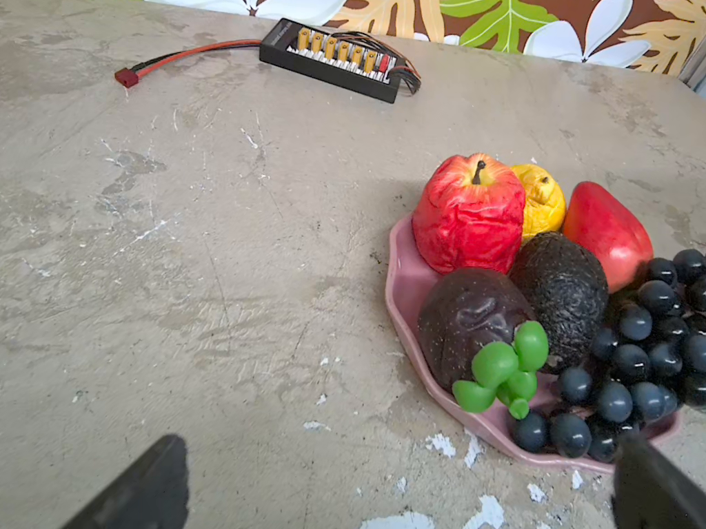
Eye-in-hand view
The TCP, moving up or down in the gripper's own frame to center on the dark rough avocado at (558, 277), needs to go 6.4 cm down.
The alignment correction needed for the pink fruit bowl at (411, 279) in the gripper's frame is 0.7 cm right and 8.5 cm down.
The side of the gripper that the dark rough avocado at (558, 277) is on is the right.
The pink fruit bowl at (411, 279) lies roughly 19.8 cm from the fingertips.
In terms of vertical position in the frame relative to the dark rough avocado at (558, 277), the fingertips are further down.
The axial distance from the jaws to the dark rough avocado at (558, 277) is 15.0 cm.
